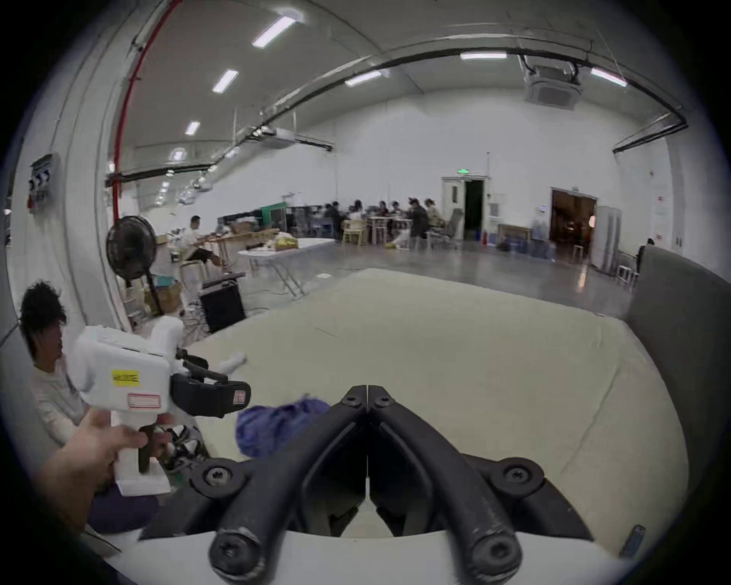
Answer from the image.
Taking 10 metres as the threshold, is the spot at pixel (x=373, y=160) beyond it from the camera?
A: No
B: Yes
Answer: A
Between the spot at pixel (x=544, y=224) and the spot at pixel (x=303, y=116), what's closest to the camera?
A: the spot at pixel (x=303, y=116)
B: the spot at pixel (x=544, y=224)
Answer: B
How much distance separates the camera from the spot at pixel (x=369, y=381)?
A: 0.99 metres
B: 0.59 metres
Answer: B
